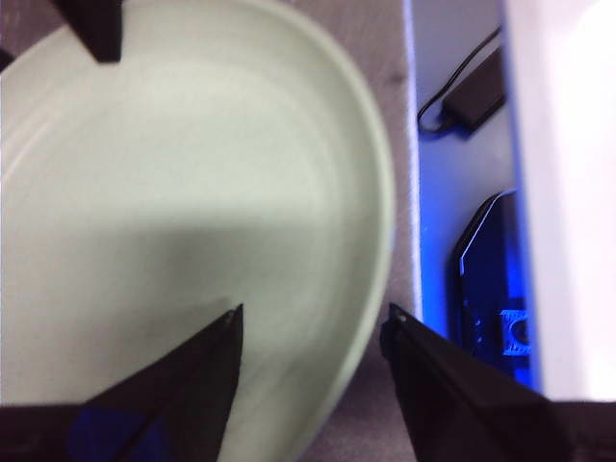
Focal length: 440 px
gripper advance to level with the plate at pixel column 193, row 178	9.7 cm.
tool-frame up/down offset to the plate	Up 2.2 cm.
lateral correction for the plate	Left 5.8 cm.
